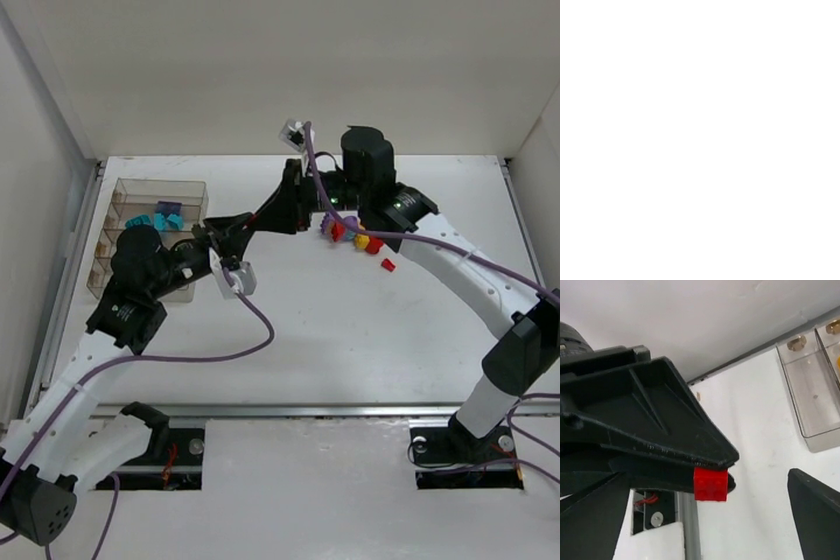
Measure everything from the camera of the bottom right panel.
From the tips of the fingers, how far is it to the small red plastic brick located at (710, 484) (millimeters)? 16 mm.
